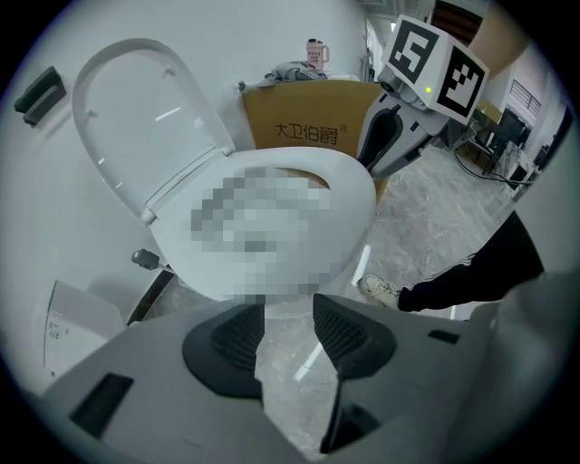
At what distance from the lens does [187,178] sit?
348mm

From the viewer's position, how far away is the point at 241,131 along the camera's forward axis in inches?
27.22

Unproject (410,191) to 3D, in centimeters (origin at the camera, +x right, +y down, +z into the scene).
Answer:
(91.9, -29.0, 80.3)

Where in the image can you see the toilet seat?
(354, 204)

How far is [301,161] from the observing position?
0.202m

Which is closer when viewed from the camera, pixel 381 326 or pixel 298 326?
pixel 381 326

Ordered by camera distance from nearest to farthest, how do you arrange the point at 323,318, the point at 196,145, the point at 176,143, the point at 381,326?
the point at 381,326 < the point at 323,318 < the point at 176,143 < the point at 196,145

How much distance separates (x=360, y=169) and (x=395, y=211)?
2.752 ft

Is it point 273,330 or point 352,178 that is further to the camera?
point 273,330

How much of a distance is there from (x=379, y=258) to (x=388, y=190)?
544 millimetres

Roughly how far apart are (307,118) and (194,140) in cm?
46.6

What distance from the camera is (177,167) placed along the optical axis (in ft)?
1.109

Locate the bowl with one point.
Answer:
(308, 288)

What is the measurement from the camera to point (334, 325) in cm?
6.7

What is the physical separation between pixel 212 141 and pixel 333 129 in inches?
18.93

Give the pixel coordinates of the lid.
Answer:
(136, 119)

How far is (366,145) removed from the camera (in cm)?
16.2

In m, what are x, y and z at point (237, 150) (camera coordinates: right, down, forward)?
(-0.312, -0.488, 0.741)

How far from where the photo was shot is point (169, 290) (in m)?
0.657

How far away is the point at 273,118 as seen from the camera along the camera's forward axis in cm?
58.2
